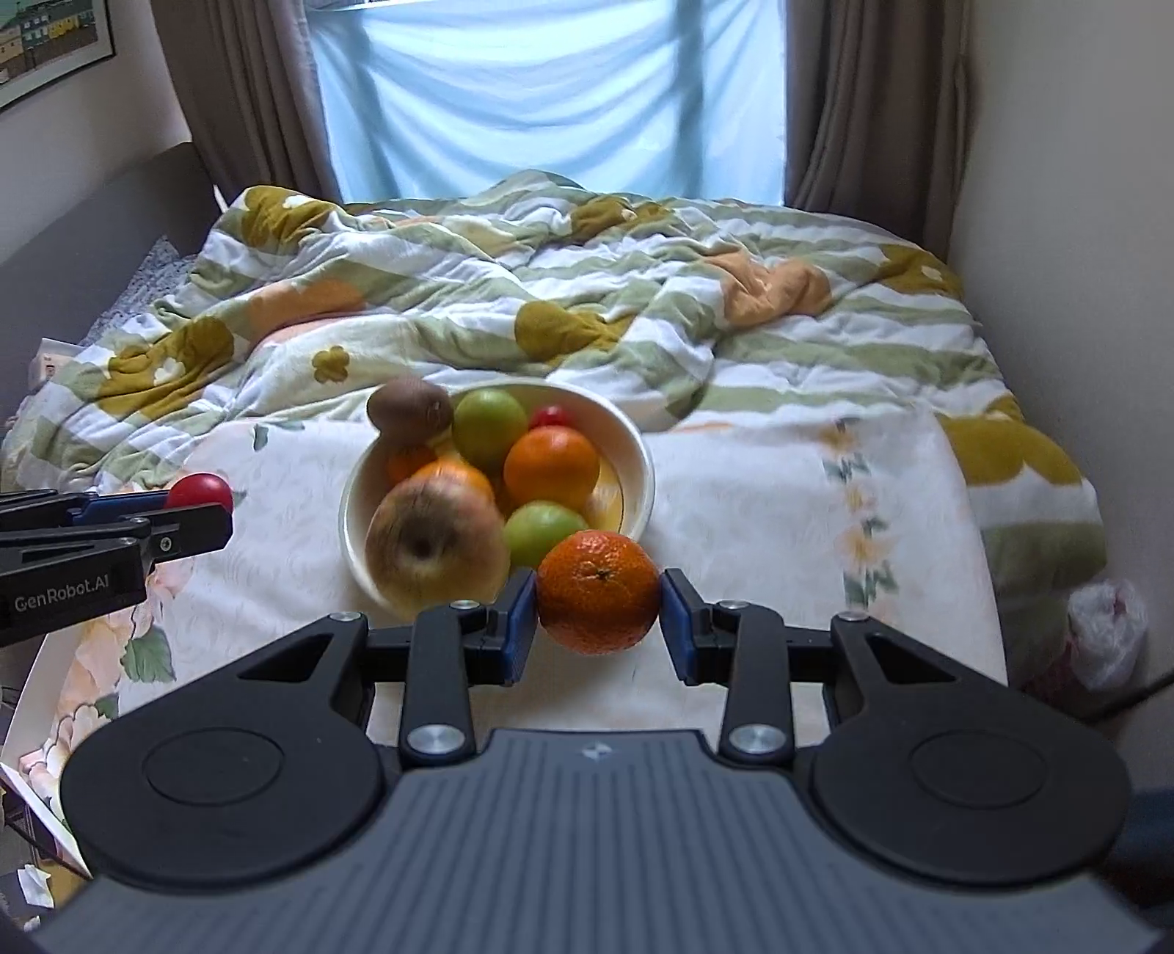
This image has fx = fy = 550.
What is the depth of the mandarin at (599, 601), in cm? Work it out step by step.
Real size ≈ 3.0 cm
Endpoints: (599, 530), (599, 654)
Apparent size = 654 − 530 = 124 px
Depth = focal length × real size / apparent size = 550 × 3.0 / 124 = 13.3 cm
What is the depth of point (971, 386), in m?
0.639
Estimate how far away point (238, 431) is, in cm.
43.1
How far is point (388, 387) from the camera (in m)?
0.333
